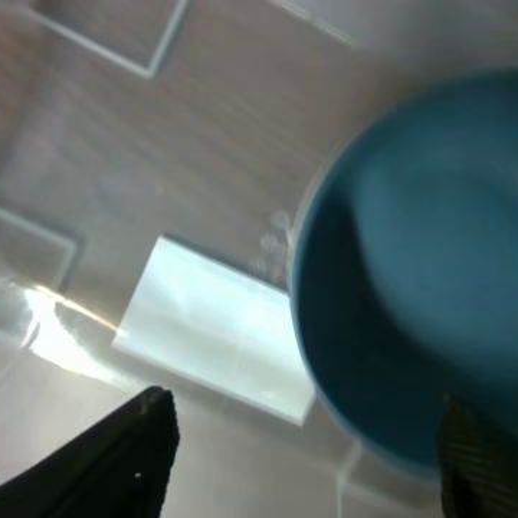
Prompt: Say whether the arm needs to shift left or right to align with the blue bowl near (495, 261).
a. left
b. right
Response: b

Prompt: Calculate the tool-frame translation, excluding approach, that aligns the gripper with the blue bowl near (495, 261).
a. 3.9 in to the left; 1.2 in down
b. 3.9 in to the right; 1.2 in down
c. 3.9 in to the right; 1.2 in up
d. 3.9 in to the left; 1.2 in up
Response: b

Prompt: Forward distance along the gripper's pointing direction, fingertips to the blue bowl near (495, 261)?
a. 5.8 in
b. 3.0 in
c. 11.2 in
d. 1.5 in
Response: a

